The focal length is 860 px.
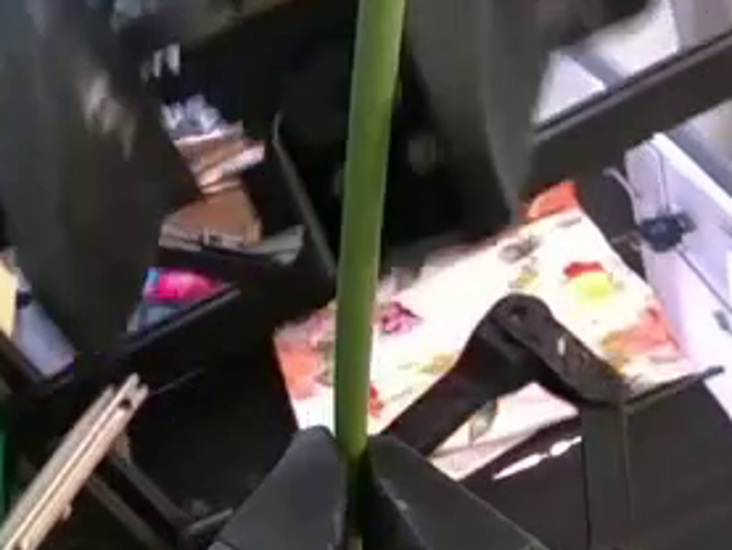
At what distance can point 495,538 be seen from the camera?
76mm

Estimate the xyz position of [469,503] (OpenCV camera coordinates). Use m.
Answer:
(0.010, 0.022, 0.083)

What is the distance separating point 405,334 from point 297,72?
2.468 meters

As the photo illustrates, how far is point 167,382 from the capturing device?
581 millimetres

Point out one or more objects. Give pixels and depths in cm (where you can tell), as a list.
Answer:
- thin green flower stem (363, 159)
- bare green stem (355, 347): 9.9 cm

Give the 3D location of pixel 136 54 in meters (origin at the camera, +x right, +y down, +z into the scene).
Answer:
(-0.042, -0.040, 0.153)

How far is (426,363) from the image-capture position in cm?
255.1

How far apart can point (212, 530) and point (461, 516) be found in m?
0.677

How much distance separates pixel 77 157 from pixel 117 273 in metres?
0.017

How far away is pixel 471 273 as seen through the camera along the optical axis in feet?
8.927

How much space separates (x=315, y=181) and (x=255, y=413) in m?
2.384

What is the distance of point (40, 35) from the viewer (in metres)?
0.121

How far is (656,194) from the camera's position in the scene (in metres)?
3.912

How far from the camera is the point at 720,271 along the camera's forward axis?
3680 millimetres

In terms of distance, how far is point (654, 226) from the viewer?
3.794m
